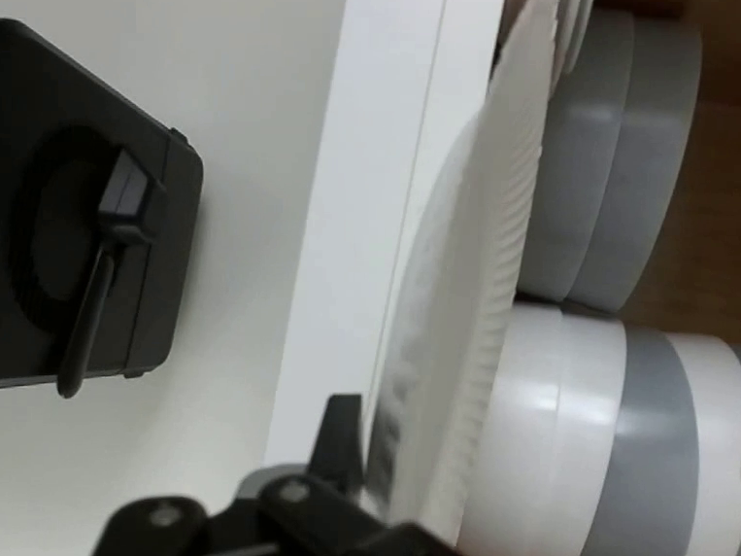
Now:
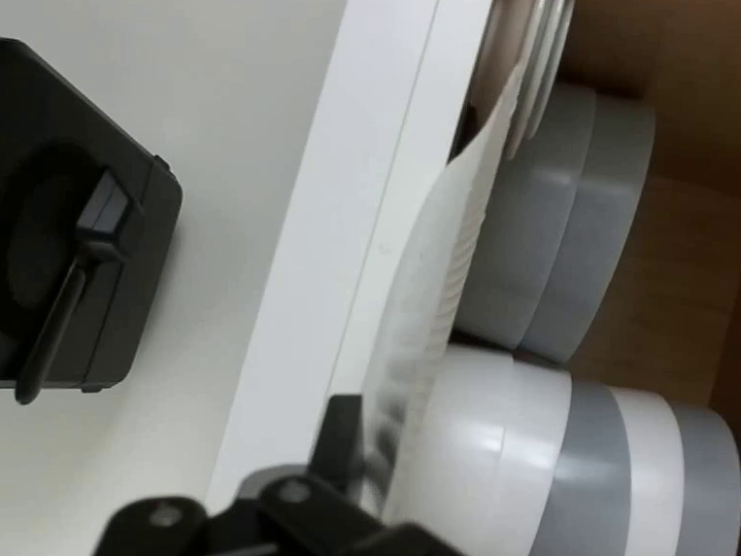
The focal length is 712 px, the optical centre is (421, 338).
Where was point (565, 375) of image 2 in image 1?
[618, 325]
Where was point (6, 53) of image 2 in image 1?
[3, 35]
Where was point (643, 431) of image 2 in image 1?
[705, 377]
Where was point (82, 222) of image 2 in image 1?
[103, 206]
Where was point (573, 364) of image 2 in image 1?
[626, 312]
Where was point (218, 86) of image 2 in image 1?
[228, 49]
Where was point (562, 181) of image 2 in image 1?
[604, 117]
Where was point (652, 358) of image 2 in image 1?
[705, 296]
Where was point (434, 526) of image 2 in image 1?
[493, 492]
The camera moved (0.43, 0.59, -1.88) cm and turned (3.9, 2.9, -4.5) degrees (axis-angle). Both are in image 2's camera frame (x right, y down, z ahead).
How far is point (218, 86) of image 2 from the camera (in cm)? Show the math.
In image 1: (228, 49)
Lens distortion: small
Corrected for the turn = (228, 49) rotated by (-3.9, -2.9, 4.5) degrees = (216, 85)
Shift in x = 216 - 218 = -2 px, too small to triangulate
Depth by eye ~ 60.0 cm
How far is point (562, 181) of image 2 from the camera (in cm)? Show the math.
In image 1: (604, 117)
Lens distortion: small
Corrected for the turn = (604, 117) rotated by (-3.9, -2.9, 4.5) degrees = (578, 184)
Shift in x = 578 - 562 = 16 px
Pixels from centre = 578 - 421 = 157 px
Depth = (focal length * move right - pixels from centre * move ahead) / shift = (712 * 0.43 - 157 * (-1.88)) / 16 = (306.16 - (-295.16)) / 16 = 601.32 / 16 = 37.6 cm
